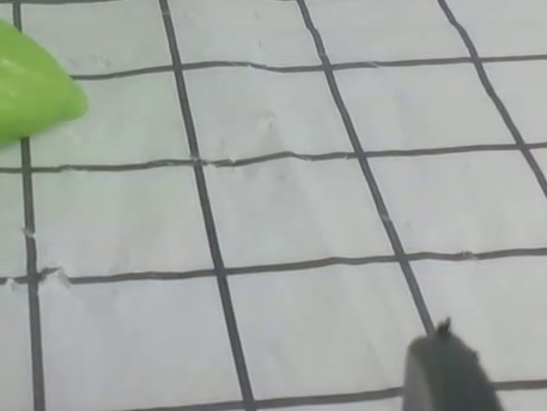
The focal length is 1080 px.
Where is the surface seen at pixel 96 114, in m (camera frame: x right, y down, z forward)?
(-0.052, -0.027, 0.316)

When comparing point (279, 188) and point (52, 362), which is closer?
point (52, 362)

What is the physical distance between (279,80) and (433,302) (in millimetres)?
92

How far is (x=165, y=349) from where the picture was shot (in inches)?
10.24

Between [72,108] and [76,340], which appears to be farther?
[72,108]

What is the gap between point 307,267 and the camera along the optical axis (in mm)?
284

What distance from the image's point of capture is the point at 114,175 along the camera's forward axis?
0.980ft

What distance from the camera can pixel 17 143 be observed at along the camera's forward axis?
11.87 inches

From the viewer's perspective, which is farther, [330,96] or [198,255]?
[330,96]

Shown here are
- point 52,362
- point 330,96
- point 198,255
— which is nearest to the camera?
point 52,362

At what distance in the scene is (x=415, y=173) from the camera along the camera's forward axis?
315 mm

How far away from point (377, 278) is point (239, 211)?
0.041 metres

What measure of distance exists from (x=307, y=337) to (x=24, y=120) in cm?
9.4

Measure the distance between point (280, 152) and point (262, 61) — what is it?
4.2cm

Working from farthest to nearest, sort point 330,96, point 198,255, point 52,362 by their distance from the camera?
point 330,96 > point 198,255 > point 52,362

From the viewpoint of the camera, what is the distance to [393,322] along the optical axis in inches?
10.83

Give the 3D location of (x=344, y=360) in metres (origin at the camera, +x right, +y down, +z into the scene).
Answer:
(0.016, 0.037, 0.265)

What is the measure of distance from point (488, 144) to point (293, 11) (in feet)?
0.265

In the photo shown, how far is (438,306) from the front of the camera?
28.1 cm

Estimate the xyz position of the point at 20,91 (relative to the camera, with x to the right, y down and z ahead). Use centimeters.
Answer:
(-6.7, -3.0, 28.1)

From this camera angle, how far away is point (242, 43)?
1.142ft

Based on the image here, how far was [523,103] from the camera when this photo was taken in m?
0.343

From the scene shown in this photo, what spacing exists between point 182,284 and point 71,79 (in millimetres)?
86
